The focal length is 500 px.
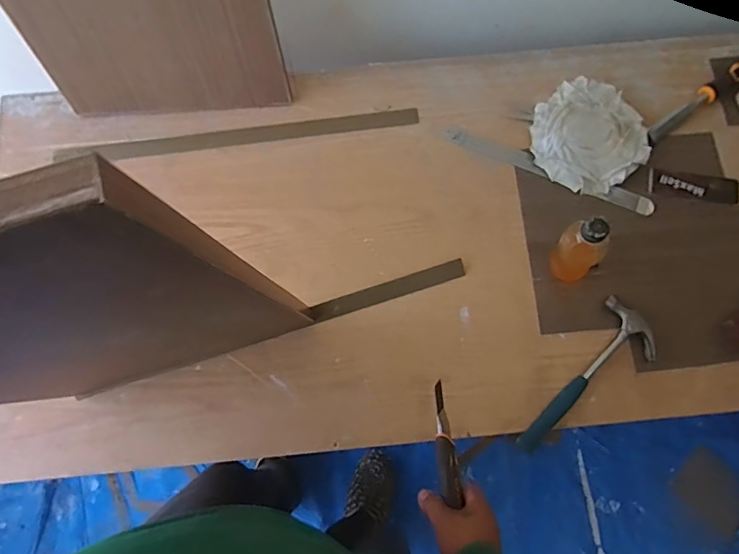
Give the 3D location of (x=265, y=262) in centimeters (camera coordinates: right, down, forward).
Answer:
(-15.5, -2.2, 75.4)

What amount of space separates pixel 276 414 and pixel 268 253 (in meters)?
0.235

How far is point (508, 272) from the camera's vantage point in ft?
2.385

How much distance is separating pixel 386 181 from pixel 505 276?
0.773 feet

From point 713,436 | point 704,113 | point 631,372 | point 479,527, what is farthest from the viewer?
point 713,436

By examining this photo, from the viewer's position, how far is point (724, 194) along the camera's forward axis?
2.425ft

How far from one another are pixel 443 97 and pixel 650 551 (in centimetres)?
113.5

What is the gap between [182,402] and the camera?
72.3 cm

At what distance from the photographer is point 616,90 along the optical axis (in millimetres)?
776

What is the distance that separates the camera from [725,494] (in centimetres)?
116.2

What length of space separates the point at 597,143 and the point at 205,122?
2.015ft

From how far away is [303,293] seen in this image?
0.732 m

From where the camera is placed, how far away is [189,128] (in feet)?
2.652

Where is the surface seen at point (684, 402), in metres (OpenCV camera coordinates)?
(0.429, 0.172, 0.659)

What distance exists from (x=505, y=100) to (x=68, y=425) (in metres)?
0.807

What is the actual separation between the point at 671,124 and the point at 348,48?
1.937 ft

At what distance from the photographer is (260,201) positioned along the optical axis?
0.789m

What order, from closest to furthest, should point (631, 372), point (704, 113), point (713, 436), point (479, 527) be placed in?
point (479, 527) → point (631, 372) → point (704, 113) → point (713, 436)

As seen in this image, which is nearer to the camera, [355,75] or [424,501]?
[424,501]

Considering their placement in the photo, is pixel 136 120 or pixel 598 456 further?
pixel 598 456

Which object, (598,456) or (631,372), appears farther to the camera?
(598,456)

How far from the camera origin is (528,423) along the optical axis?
670 mm

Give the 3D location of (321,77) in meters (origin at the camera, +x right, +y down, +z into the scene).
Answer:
(-0.078, -0.326, 0.821)
